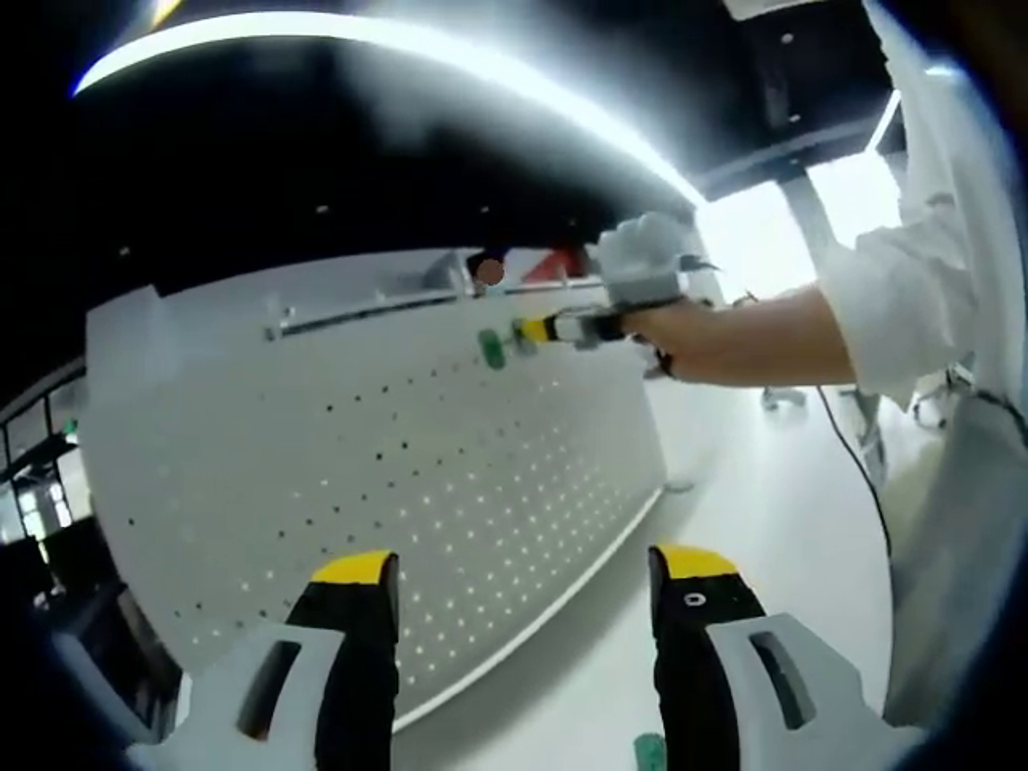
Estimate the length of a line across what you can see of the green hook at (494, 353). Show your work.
Real size ≈ 4.3 cm
Endpoints: (486, 330), (499, 368)
Size in the image = √((499 - 486)² + (368 - 330)²) = 40 px
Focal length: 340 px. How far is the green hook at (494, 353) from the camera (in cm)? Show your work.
Distance from the camera = focal length · real size / size in the image = 340 · 4.3 / 40 = 36.5 cm
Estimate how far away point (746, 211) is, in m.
3.487
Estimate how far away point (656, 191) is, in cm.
370.4
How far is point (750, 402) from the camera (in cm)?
78.5
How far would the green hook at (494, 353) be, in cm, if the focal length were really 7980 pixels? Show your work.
Distance from the camera = focal length · real size / size in the image = 7980 · 4.3 / 40 = 857.9 cm
